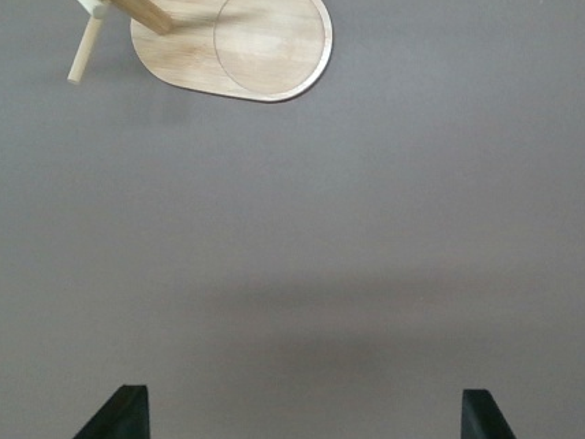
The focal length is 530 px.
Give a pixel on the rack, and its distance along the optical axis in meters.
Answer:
[242, 33], 0.574 meters

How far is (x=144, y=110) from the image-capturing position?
1.973 feet

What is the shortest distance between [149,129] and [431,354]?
406 millimetres

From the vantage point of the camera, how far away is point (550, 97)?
1.787 ft

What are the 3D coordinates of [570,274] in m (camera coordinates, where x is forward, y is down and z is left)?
(0.565, 0.061, -0.309)

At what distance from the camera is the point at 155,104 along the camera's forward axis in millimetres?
599

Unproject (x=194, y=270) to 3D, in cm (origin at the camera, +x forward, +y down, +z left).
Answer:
(61.6, 5.7, 10.9)

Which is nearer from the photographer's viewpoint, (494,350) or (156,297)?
(494,350)

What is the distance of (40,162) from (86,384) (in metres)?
0.263

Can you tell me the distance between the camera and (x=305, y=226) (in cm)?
59.5

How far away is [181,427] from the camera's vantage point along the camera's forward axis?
0.641 m

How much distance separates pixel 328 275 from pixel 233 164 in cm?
16.3

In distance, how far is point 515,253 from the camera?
57.0cm

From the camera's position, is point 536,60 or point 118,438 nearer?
point 118,438

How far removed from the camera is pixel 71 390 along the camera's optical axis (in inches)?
25.63

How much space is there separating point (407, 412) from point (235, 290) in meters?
0.242

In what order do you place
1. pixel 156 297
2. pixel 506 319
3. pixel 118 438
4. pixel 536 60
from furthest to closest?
pixel 156 297, pixel 506 319, pixel 536 60, pixel 118 438

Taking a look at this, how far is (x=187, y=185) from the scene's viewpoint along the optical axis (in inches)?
23.83
